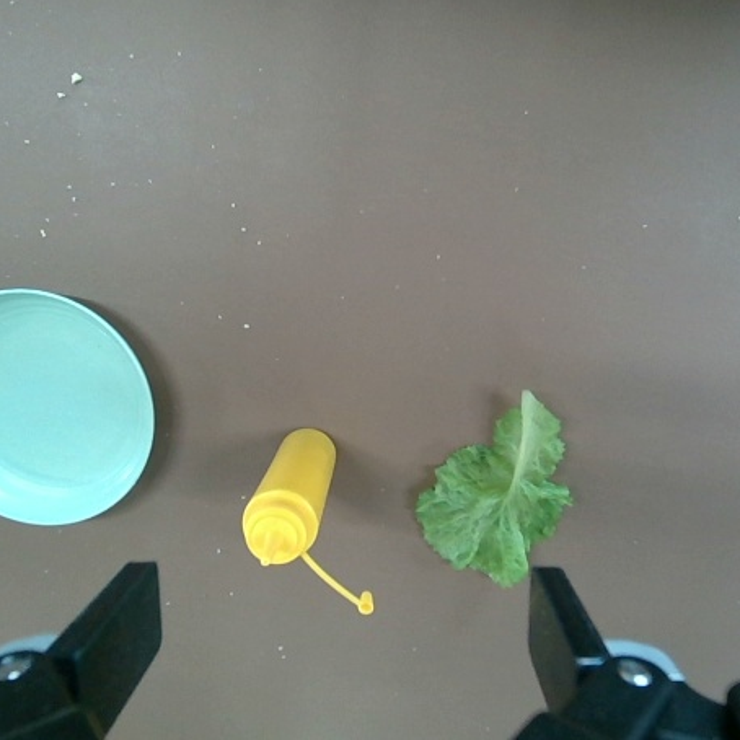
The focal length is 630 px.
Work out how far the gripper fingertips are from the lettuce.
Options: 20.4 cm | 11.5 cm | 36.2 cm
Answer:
36.2 cm
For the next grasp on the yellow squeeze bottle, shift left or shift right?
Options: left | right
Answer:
left
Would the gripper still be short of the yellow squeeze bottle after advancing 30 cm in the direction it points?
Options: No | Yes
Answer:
No
